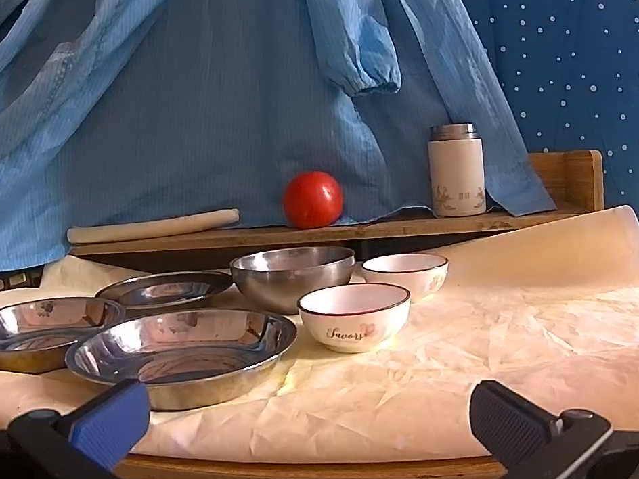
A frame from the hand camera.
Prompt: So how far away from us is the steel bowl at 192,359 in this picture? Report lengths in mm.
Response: Around 357 mm.

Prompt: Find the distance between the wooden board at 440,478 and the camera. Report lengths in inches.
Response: Around 8.2 in.

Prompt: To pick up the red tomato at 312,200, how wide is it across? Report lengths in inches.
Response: Around 2.8 in.

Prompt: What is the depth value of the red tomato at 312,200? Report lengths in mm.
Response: Around 584 mm.

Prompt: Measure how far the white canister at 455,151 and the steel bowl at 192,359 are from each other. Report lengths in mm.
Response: Around 387 mm.

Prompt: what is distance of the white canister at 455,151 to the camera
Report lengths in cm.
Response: Around 56.4 cm.

